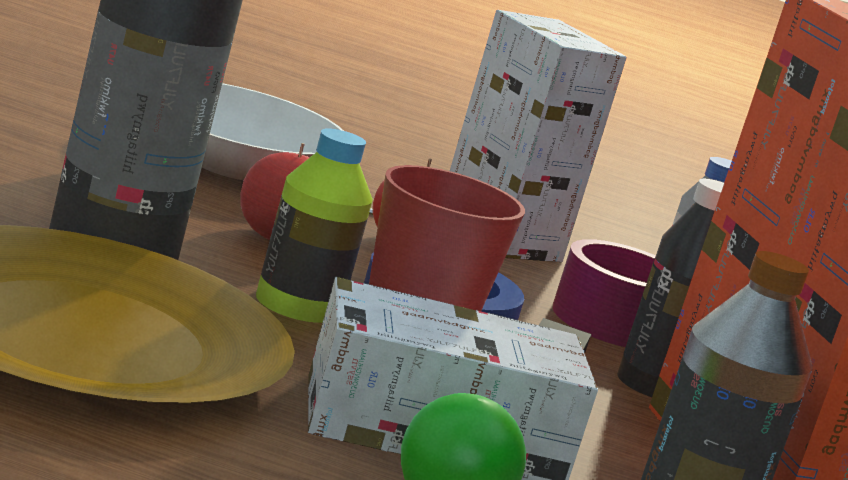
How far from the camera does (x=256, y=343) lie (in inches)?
44.11

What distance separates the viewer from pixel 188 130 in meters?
1.20

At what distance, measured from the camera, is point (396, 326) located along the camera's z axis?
1059 millimetres

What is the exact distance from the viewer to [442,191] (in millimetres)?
1219

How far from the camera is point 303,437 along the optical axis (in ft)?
3.43

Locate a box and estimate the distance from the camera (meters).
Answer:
[538, 124], 1.431 meters

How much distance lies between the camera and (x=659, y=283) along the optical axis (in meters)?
1.25

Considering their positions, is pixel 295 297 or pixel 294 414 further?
pixel 295 297

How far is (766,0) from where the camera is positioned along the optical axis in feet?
11.11

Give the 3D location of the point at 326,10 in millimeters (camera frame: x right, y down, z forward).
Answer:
(-115, -270, 2202)

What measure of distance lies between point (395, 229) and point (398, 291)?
0.04 m

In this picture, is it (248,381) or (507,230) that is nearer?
(248,381)

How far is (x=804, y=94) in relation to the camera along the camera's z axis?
1115 mm

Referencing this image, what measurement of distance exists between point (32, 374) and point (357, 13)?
1299 mm

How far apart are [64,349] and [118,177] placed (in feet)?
0.56

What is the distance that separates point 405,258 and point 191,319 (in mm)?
136

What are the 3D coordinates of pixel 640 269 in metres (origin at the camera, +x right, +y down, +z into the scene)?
(0.163, 0.022, 1.410)

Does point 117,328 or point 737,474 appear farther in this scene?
point 117,328
